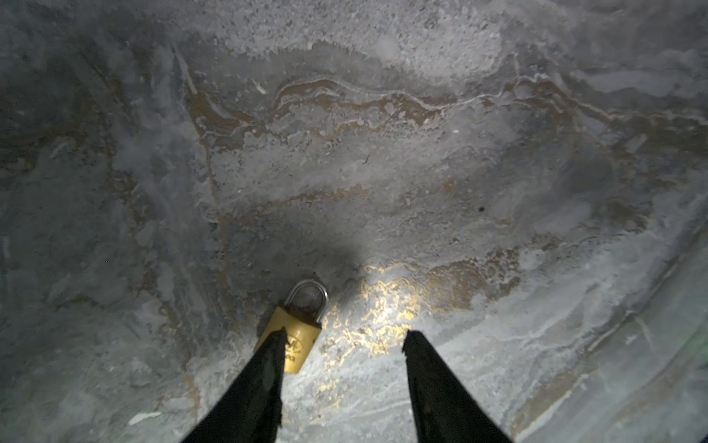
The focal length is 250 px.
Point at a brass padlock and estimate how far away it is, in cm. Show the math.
Position in the image: (303, 328)
Endpoints: (274, 312), (318, 335)
Size in the image = sqrt((318 - 274)**2 + (335 - 312)**2) = 50 px
Real size ~ 2.4 cm
Distance = focal length * real size / size in the image = 250 * 2.4 / 50 = 12.0 cm
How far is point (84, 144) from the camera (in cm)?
11.1
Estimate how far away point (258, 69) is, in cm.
11.9
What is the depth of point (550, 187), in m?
0.14
